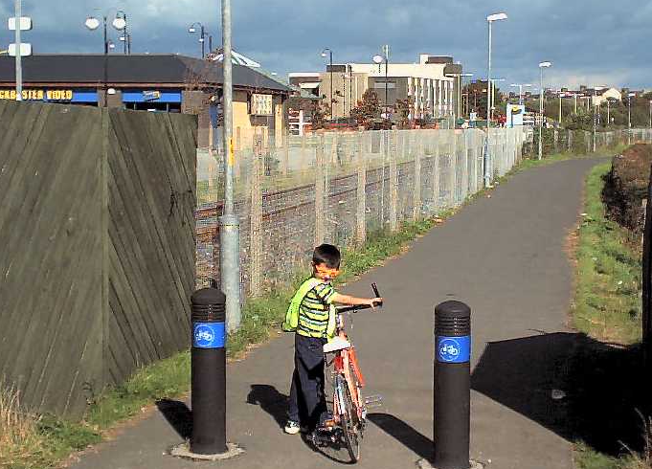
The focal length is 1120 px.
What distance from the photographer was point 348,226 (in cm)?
1872

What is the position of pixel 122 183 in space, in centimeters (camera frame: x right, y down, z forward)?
(-160, -40, 870)

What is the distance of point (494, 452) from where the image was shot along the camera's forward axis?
732 cm

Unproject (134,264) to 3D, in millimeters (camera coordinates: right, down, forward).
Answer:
(-1537, 242, 8930)

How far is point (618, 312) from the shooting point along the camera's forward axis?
13055 mm

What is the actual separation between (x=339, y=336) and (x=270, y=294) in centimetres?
614

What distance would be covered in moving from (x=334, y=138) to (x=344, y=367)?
1056 cm

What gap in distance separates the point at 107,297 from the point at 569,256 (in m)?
12.4

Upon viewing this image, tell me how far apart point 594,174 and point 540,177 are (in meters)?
4.29

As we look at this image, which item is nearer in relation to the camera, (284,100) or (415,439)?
(415,439)

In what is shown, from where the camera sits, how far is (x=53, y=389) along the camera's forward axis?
7544mm

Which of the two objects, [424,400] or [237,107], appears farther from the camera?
[237,107]

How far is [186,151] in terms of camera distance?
34.4 feet

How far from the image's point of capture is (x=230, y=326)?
11131 mm

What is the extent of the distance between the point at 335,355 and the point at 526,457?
1388 millimetres

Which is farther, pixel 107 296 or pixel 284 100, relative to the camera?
pixel 284 100

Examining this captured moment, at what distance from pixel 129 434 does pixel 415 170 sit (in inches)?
710

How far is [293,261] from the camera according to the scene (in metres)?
14.9

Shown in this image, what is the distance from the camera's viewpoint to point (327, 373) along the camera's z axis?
8.45 metres

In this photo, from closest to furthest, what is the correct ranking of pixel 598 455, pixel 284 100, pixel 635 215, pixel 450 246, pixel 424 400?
pixel 598 455 → pixel 424 400 → pixel 450 246 → pixel 635 215 → pixel 284 100

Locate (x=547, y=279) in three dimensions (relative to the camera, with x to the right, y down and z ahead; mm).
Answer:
(3203, 644, 16260)

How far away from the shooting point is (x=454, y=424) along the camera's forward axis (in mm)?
6826

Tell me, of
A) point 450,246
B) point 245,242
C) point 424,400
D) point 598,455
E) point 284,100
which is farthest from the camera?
point 284,100
